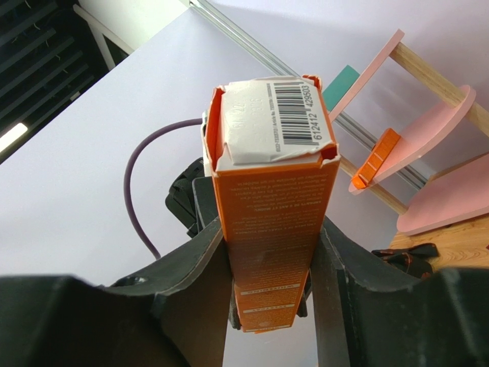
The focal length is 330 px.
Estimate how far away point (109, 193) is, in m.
0.86
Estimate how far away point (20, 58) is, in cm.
200.9
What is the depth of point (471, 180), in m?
0.72
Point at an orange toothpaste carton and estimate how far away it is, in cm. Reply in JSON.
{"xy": [271, 147], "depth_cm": 8.8}
